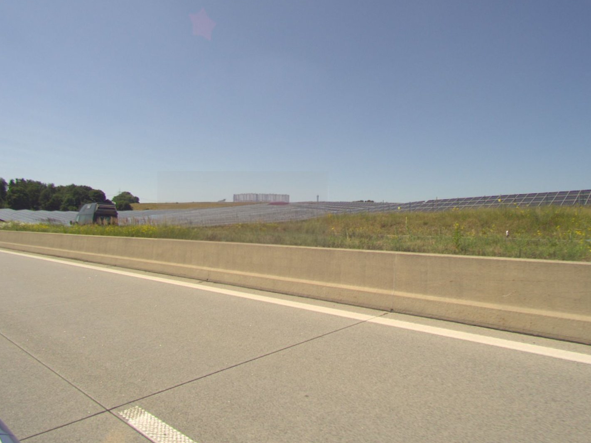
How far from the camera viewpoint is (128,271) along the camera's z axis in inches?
481

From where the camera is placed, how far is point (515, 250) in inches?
277

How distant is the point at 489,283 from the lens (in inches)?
213

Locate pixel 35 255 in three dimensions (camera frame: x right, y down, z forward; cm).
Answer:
(-1117, 142, 1841)

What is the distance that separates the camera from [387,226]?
1379 inches

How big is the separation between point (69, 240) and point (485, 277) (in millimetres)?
15608

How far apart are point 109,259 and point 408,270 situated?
10.6m

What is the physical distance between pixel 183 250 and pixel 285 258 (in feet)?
12.0

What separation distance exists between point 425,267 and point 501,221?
2576 cm

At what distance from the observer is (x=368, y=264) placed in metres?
6.83

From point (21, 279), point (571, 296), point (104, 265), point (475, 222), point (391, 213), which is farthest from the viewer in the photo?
point (391, 213)

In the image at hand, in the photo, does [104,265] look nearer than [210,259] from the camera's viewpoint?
No

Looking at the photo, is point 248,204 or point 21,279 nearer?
point 21,279

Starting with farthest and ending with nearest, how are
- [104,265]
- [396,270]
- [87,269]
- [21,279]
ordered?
[104,265] > [87,269] > [21,279] > [396,270]

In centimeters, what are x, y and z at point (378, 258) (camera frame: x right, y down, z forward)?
(137, 58, 671)

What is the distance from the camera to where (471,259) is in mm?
5662

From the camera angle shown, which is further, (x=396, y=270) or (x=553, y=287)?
(x=396, y=270)

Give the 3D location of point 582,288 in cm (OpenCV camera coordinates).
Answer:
(336, 76, 472)

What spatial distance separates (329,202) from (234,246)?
16284 mm

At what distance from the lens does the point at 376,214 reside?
37.2 meters

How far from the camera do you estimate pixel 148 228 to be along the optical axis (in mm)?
14052

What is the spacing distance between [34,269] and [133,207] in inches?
668

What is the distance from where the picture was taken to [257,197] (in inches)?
1151
